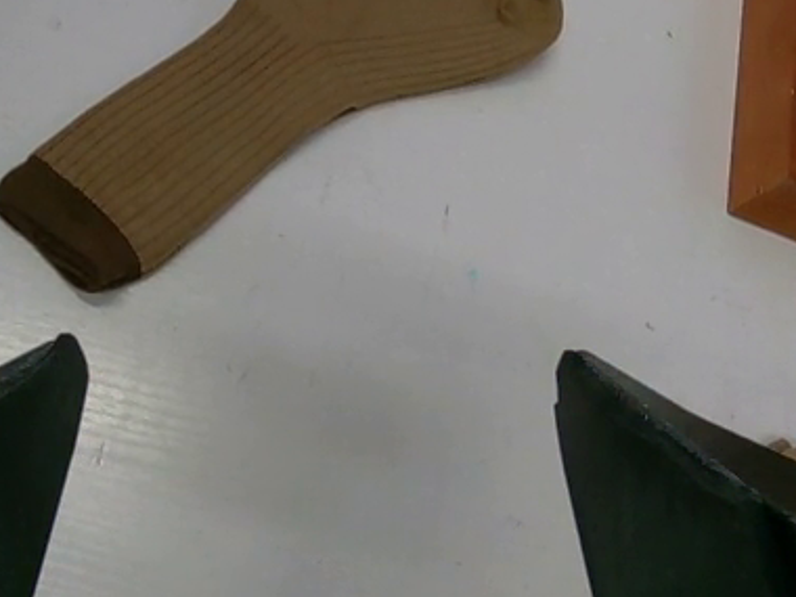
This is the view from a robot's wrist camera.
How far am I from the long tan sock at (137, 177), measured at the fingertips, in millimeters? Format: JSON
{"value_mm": 251}
